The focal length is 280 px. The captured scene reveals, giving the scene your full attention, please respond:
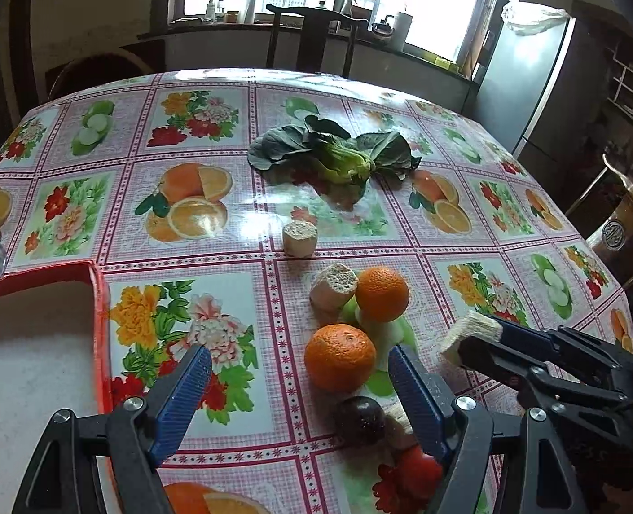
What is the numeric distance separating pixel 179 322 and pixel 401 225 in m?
0.192

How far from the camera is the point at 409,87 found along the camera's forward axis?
129.1 centimetres

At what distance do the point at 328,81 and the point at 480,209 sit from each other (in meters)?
0.271

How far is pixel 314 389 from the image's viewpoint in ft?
0.447

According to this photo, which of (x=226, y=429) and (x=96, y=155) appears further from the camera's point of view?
(x=96, y=155)

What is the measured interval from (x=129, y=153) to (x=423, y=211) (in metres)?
0.296

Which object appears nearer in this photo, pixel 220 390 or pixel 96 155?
pixel 220 390

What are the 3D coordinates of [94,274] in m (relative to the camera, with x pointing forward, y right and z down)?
(0.116, -0.121, 0.008)

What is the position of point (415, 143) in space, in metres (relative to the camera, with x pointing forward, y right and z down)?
(0.327, 0.131, -0.150)

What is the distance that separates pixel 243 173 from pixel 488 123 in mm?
1603

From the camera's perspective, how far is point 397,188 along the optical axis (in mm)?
269

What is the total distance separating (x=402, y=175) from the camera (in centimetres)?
27.6

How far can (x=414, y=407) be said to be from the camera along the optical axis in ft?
0.271

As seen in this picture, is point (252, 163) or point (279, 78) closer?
point (252, 163)

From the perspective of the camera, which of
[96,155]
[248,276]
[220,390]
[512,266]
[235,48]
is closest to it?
[220,390]

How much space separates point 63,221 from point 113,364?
149 millimetres

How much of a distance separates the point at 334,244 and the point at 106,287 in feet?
0.522

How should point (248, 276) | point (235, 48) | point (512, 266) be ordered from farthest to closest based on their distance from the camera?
point (235, 48) → point (512, 266) → point (248, 276)

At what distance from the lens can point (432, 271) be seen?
21.2cm

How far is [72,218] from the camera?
16.8cm

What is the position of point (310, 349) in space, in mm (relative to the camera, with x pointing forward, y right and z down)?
(129, -2, 45)

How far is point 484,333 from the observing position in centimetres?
13.4

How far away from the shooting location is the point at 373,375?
148 mm
